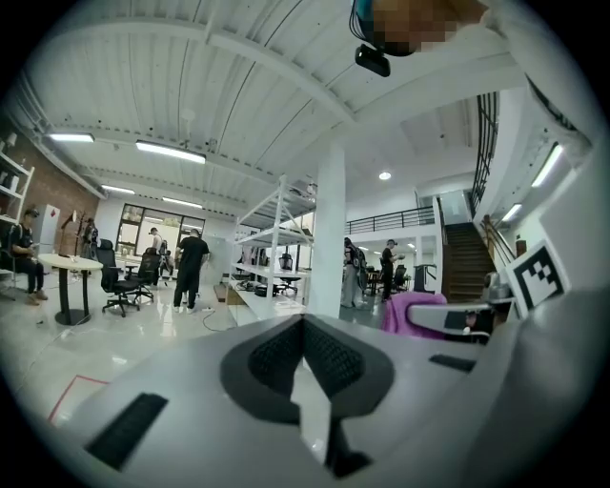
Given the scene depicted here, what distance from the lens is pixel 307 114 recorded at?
4.703ft

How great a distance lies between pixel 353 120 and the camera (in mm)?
1246

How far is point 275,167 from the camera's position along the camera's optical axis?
2.559 metres

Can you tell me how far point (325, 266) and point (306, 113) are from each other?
6.006 feet

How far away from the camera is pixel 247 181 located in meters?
3.149

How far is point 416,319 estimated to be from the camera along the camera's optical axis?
0.135 metres

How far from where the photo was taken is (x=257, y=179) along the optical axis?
103.33 inches

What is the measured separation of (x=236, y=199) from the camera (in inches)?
162.33

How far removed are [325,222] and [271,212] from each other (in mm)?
1006

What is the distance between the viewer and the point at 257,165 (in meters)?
2.491

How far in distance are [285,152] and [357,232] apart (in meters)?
6.549

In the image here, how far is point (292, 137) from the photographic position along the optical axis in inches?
71.85

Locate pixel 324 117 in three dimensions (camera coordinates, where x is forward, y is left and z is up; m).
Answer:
(1.454, -0.270, 1.578)

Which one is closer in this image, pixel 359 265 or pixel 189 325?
pixel 189 325

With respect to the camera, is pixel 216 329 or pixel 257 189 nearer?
pixel 216 329

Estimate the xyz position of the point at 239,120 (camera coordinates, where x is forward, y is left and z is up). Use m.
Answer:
(1.493, 0.851, 1.656)

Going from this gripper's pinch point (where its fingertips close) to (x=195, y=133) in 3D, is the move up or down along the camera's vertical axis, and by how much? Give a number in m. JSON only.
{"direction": "up", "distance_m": 1.749}

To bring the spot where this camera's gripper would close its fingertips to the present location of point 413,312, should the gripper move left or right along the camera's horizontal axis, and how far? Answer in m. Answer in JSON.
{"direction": "right", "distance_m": 0.127}

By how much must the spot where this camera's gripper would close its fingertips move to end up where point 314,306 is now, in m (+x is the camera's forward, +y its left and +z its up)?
(1.212, -0.099, -0.560)

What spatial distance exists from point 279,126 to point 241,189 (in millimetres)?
2281

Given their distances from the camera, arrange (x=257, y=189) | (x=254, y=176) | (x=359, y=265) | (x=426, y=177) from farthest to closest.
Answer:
1. (x=426, y=177)
2. (x=257, y=189)
3. (x=359, y=265)
4. (x=254, y=176)

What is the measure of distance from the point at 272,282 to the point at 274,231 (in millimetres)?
463

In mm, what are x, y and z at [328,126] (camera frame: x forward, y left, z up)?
(1579, -336, 1551)

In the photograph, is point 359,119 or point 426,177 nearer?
point 359,119

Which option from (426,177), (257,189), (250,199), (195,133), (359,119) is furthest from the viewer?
(426,177)

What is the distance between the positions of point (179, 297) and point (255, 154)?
2.995 meters

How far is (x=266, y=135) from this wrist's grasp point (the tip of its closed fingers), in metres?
2.413
